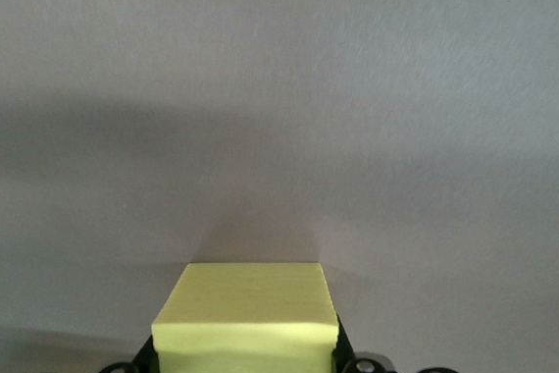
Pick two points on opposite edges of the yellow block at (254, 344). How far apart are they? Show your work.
Real size ~ 6.0 cm
Edges: (154, 344), (334, 344)
Apparent size = 334 - 154 = 180 px
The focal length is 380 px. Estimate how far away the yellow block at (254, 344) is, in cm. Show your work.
Distance from the camera = focal length * real size / apparent size = 380 * 6.0 / 180 = 12.7 cm
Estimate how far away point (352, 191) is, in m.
0.17
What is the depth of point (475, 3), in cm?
15.6
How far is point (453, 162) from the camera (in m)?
0.17
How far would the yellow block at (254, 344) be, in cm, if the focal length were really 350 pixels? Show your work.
Distance from the camera = focal length * real size / apparent size = 350 * 6.0 / 180 = 11.7 cm
